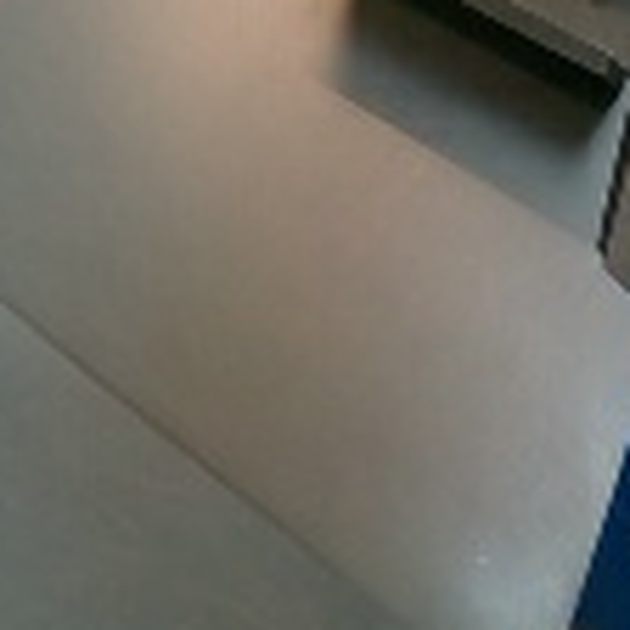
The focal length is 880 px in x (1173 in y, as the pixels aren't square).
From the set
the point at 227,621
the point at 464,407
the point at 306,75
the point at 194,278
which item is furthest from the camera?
the point at 306,75

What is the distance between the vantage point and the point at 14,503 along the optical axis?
0.751 ft

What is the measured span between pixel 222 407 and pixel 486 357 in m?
0.086

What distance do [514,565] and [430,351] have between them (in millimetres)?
59

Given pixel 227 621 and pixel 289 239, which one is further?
pixel 289 239

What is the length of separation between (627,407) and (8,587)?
18.0 cm

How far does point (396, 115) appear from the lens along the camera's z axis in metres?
0.327

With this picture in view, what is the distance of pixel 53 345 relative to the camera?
0.293 m

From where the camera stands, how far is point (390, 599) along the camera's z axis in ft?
0.845

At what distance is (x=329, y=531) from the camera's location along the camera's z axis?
0.880ft

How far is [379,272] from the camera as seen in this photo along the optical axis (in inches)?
11.84

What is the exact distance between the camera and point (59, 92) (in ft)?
1.148

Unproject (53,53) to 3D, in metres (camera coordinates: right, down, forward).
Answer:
(-0.105, -0.080, 0.360)

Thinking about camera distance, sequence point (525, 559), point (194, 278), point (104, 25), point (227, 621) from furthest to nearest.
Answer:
point (104, 25) > point (194, 278) > point (525, 559) > point (227, 621)

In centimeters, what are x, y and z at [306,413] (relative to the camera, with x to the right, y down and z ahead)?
(-0.2, 2.3, 28.4)

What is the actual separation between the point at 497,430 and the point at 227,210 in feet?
0.372

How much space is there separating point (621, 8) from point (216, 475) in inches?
7.87

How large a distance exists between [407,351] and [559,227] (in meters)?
0.064

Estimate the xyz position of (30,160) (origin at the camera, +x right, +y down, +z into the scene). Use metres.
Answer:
(-0.106, -0.044, 0.338)

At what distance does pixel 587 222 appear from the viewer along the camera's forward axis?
29.9 cm

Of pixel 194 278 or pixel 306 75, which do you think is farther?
pixel 306 75

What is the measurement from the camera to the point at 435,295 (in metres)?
0.295

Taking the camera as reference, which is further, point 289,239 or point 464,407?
point 289,239
